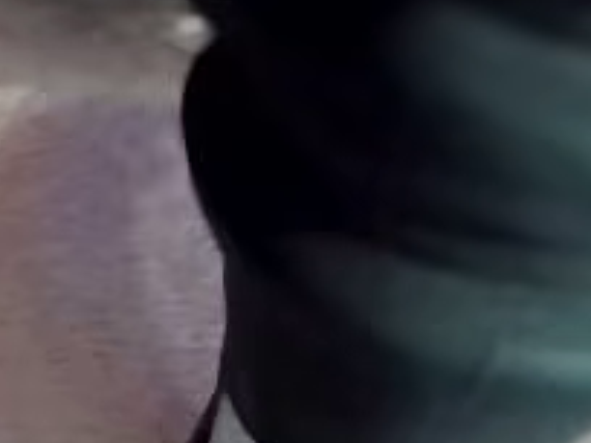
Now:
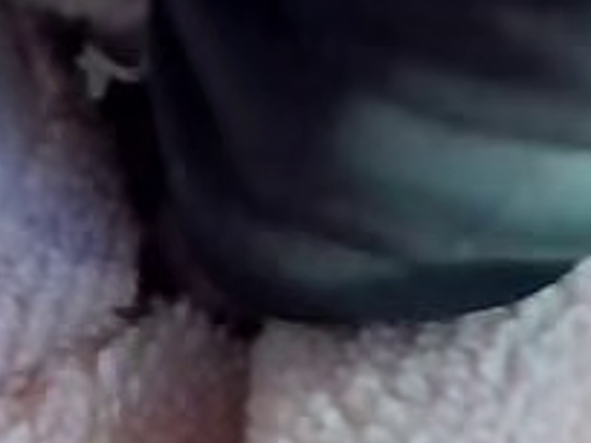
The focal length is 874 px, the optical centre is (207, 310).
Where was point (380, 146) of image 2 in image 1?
moved
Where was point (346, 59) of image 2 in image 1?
moved
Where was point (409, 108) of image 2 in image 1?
moved
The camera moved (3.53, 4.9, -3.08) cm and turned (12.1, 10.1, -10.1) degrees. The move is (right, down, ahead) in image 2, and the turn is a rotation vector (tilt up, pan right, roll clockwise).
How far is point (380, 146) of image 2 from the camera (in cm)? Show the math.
In image 1: it moved, so can't triangulate
Depth: about 6.5 cm
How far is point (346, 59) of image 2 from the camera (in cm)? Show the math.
In image 1: it moved, so can't triangulate
Depth: about 6.3 cm
